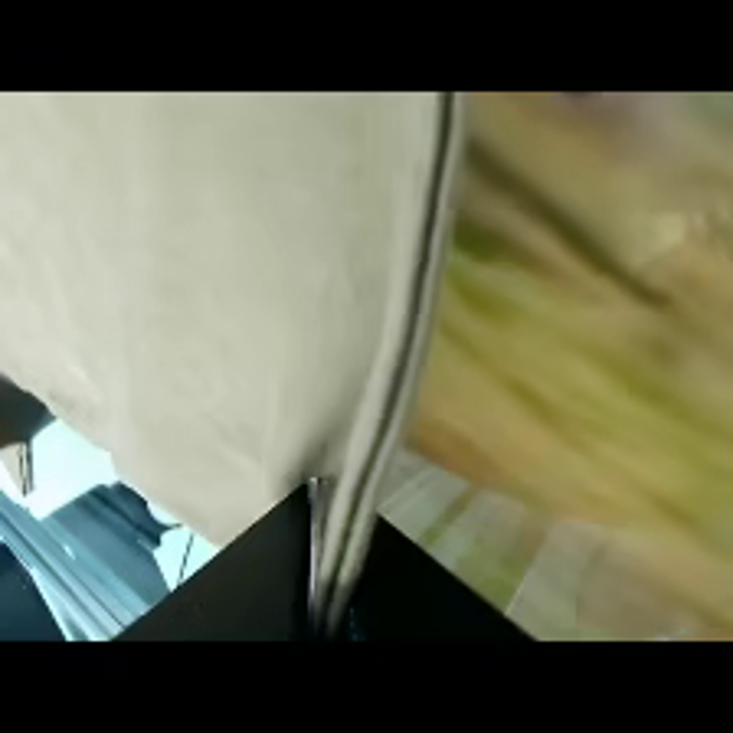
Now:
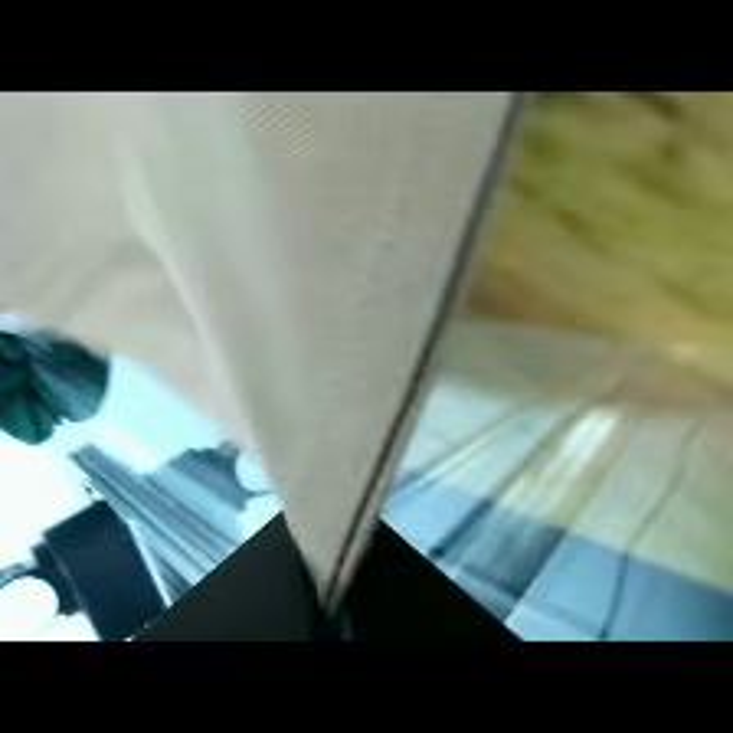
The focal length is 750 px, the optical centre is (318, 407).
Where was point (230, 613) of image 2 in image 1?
on the gripper
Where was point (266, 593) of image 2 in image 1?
on the gripper
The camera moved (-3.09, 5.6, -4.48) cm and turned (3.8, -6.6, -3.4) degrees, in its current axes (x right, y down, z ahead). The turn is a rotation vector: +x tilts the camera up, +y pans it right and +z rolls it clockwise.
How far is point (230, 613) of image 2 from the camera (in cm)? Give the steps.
In image 1: it moves with the camera, so can't triangulate
Depth ≈ 13.1 cm
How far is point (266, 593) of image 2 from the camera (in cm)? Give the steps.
In image 1: it moves with the camera, so can't triangulate
Depth ≈ 13.6 cm
